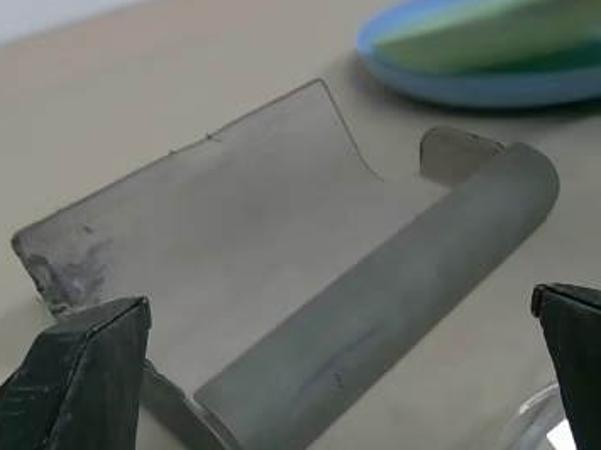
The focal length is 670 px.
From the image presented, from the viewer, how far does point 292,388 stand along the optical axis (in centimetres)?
16.7

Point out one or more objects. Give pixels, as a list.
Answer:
- green plate (547, 19)

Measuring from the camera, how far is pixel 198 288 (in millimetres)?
235

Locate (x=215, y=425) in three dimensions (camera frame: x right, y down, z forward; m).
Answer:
(-0.020, 0.048, 0.156)

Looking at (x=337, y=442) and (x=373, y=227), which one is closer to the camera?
(x=337, y=442)

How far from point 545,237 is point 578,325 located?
0.155 meters

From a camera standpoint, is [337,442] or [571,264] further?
[571,264]

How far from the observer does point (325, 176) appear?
0.915 ft

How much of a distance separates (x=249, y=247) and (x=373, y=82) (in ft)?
0.578

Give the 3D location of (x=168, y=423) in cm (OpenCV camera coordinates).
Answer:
(-3.7, 5.5, 18.3)

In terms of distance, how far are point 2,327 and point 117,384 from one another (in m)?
0.171

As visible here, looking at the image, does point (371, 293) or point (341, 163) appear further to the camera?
point (341, 163)

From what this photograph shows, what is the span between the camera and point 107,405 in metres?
0.080

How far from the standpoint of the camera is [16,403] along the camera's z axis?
6.7cm

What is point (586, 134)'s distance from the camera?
0.987 ft

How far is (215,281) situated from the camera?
239mm

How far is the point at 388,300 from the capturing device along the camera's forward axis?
190mm

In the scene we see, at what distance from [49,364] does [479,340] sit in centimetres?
15.4
